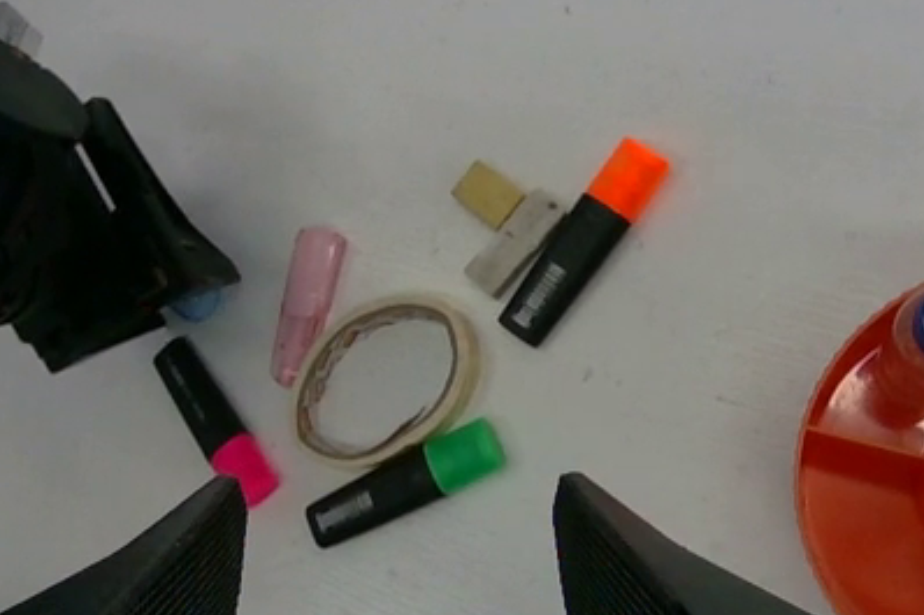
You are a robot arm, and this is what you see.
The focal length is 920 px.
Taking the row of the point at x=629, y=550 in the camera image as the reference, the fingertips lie above it.
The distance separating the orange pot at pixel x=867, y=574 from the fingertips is 24.2 cm.
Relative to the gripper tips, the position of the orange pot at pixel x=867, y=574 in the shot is lower.
